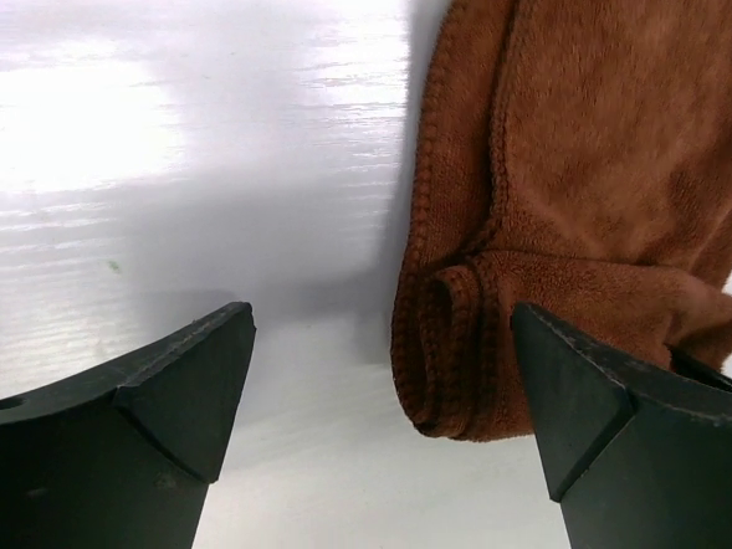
Give the along-axis distance from the fingertip plane to the brown towel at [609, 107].
[1] 3 cm
[2] 7 cm
[3] 29 cm
[4] 14 cm
2
Must the jaws be moved left so they line up with the brown towel?
[1] Yes
[2] No
2
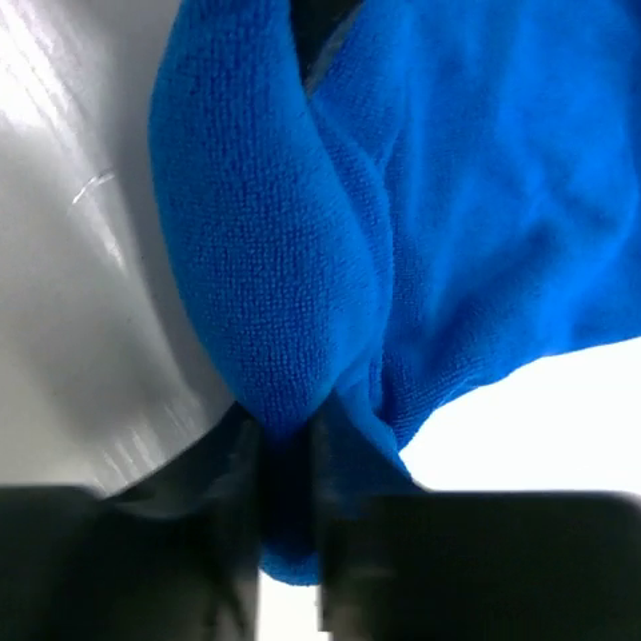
Give the along-axis distance from the fingertip plane to the blue towel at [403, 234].
[1] 9 cm
[2] 4 cm
2
Must the jaws be moved left so they line up with the blue towel?
[1] No
[2] Yes
1
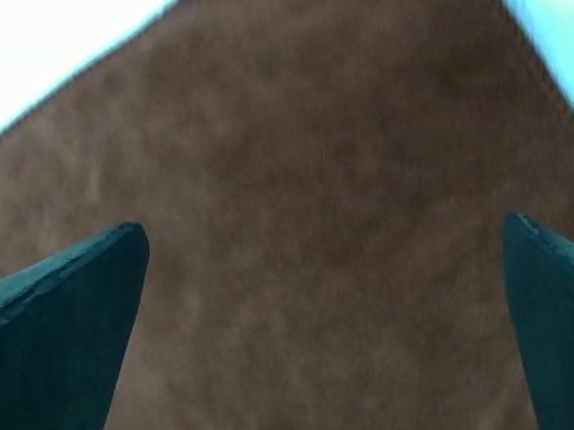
Give the along-axis distance from the fingertip plane to the brown towel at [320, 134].
[1] 22 cm
[2] 8 cm
[3] 39 cm
[4] 13 cm
2
